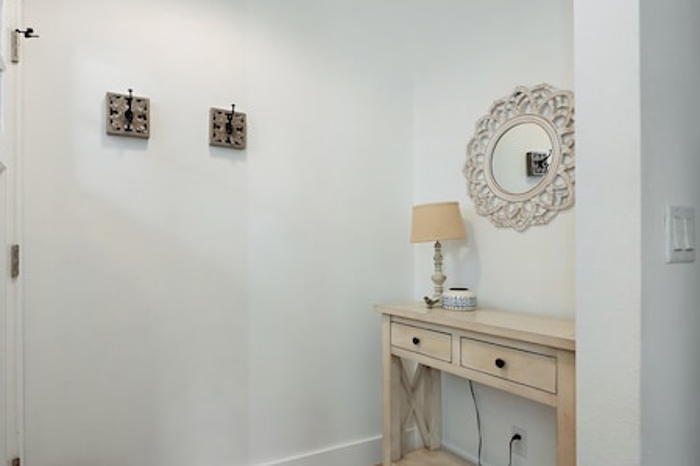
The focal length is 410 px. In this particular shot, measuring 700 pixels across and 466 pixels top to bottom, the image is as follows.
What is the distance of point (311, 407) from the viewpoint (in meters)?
1.95

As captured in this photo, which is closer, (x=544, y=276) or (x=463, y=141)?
(x=544, y=276)

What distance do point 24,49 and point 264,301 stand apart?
53.1 inches

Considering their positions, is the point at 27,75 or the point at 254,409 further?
the point at 254,409

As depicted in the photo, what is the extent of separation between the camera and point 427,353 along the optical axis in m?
1.75

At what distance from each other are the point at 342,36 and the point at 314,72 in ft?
0.91

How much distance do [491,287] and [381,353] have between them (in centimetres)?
66

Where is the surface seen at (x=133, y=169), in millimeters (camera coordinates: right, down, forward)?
(-882, -257, 1570)

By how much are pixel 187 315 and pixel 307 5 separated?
1607 millimetres

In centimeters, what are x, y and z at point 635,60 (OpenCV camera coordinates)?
(63, -38, 101)

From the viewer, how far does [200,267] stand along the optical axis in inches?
67.1

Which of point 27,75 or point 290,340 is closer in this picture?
point 27,75

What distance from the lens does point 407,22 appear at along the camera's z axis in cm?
243

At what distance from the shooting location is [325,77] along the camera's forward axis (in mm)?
2107

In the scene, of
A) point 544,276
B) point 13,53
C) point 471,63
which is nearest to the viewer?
point 13,53

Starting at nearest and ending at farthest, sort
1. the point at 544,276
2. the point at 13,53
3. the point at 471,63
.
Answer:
the point at 13,53 → the point at 544,276 → the point at 471,63

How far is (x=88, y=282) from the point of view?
1460 millimetres

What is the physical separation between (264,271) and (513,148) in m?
1.24

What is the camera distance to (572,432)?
1.26 meters

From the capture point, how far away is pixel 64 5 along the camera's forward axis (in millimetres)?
1468

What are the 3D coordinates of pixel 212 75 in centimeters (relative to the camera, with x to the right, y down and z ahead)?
(-62, -69, 177)

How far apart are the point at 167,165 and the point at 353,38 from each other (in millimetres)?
1211

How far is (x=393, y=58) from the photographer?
92.6 inches
